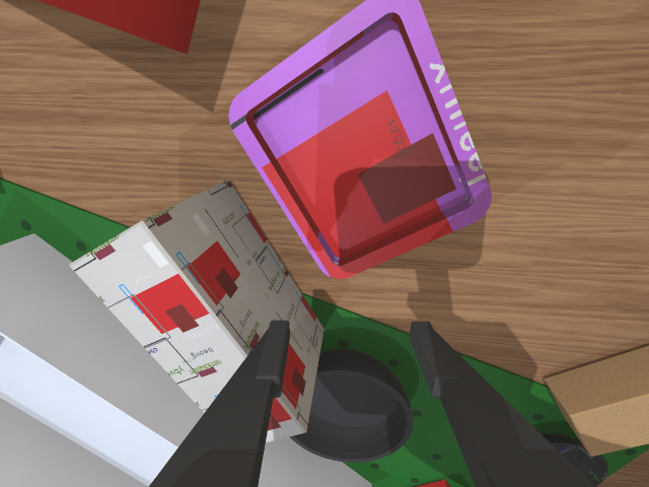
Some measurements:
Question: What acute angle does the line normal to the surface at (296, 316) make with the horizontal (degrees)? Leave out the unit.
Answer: 0

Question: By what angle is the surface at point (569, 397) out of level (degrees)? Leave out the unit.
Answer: 90

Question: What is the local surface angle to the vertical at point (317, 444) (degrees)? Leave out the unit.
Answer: 5

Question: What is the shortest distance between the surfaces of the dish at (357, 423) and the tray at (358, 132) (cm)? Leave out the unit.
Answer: 5.0

